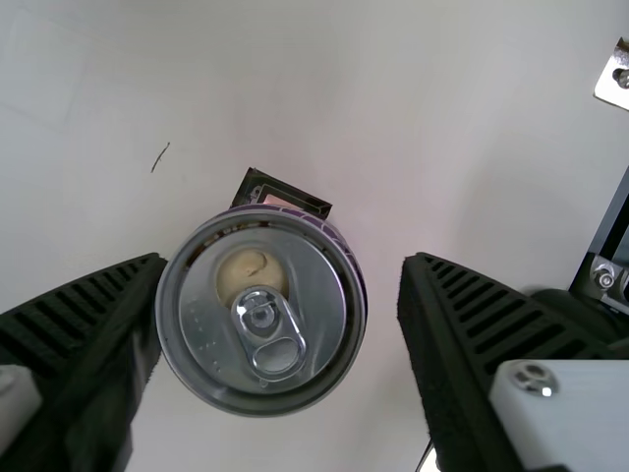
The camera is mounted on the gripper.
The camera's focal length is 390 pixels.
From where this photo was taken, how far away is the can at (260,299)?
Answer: 4.0 in
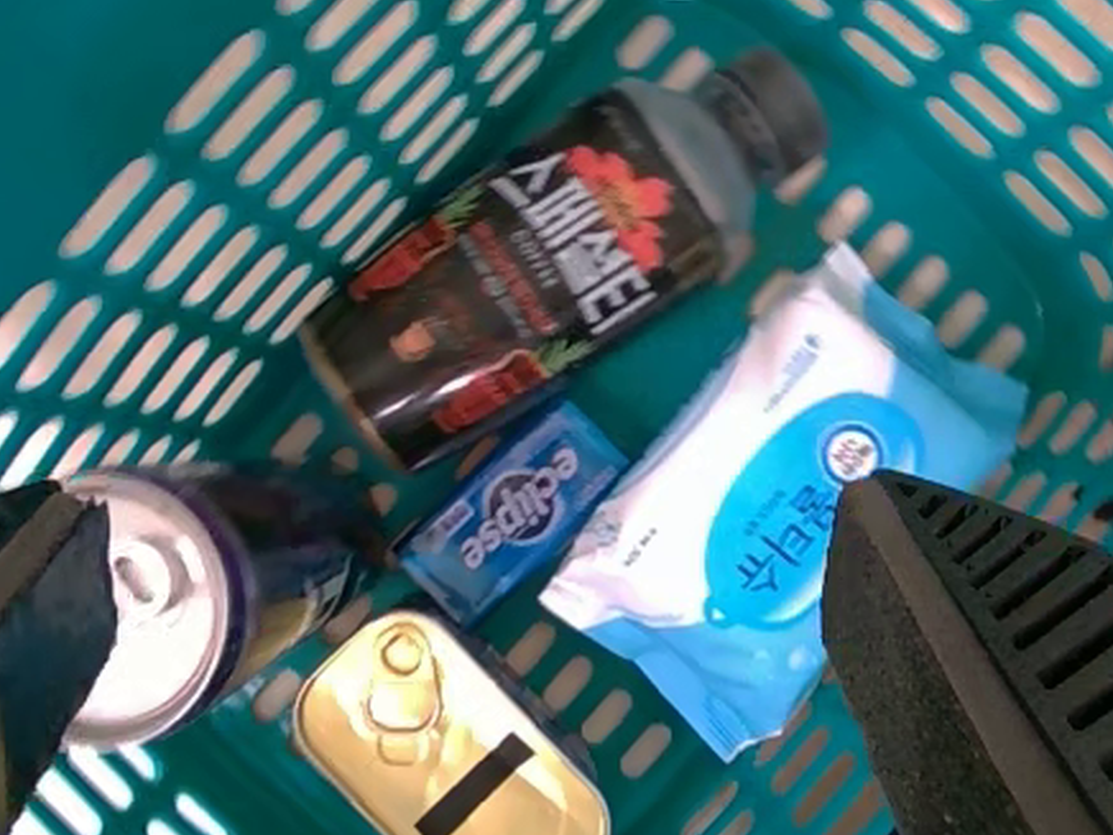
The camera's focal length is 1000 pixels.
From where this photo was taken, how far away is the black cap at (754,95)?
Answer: 11.2 in
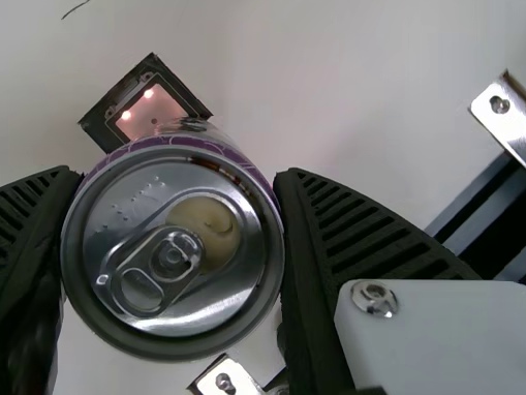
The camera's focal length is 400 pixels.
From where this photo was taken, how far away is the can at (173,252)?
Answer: 4.0 in
